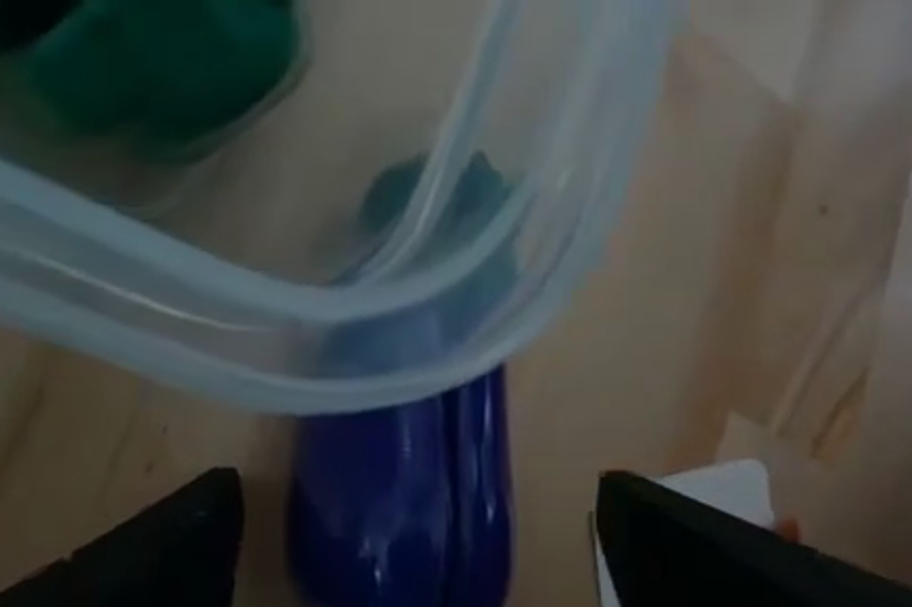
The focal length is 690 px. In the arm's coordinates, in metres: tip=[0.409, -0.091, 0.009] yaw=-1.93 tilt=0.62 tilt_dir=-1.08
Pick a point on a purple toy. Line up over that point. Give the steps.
Purple toy: pixel (405, 531)
Where the gripper would land: (422, 509)
Error right in the picture ≈ -0.011 m
Error up in the picture ≈ -0.002 m
Picture right, in the arm's axes = (cos(yaw), sin(yaw)) = (cos(-1.93), sin(-1.93)) = (-0.352, -0.936)
Picture up, in the arm's axes = (-sin(yaw), cos(yaw)) = (0.936, -0.352)
Move = error right * picture right + error up * picture up = -0.011 * (-0.352, -0.936) + (-0.002) * (0.936, -0.352) = (0.002, 0.011) m
Target = tip + move = (0.409, -0.091) + (0.002, 0.011) = (0.411, -0.080) m
Length of the move = sqrt(0.002^2 + 0.011^2) = 0.011 m
Lined up before the move (within 0.02 m)? 0.011 < 0.02, so yes
